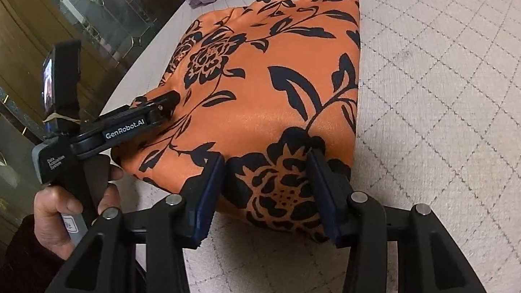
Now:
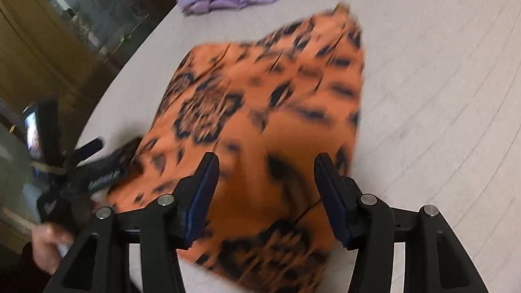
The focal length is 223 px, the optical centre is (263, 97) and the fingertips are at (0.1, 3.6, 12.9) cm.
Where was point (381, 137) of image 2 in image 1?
[386, 60]
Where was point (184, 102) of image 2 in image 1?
[191, 56]
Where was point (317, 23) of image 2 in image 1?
out of view
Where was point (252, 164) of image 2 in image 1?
[256, 79]
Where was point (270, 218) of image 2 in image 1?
[279, 125]
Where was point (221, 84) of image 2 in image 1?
[225, 35]
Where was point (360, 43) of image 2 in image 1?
out of view
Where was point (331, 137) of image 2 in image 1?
[332, 48]
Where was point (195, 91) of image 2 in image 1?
[201, 46]
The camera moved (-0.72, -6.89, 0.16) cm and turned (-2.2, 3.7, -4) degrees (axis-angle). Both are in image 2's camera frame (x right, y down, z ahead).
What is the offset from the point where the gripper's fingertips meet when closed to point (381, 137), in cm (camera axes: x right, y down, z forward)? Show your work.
Same point in image 1: (386, 60)
Lens distortion: too large to triangulate
Depth by eye ≈ 17.9 cm
Right of the camera ≈ 10.7 cm
Down from the camera ≈ 3.7 cm
From the fingertips = (right, down, depth) - fingertips = (10.7, 3.7, 17.9) - (0.1, 3.6, 12.9) = (10.6, 0.1, 5.0) cm
Between the fingers? no
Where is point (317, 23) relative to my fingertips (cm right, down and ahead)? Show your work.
Same point in image 1: out of view, so can't triangulate
Depth by eye ≈ 23.1 cm
Right of the camera ≈ 6.0 cm
Down from the camera ≈ -8.1 cm
From the fingertips = (right, down, depth) - fingertips = (6.0, -8.1, 23.1) - (0.1, 3.6, 12.9) = (5.9, -11.7, 10.2) cm
Between the fingers? no
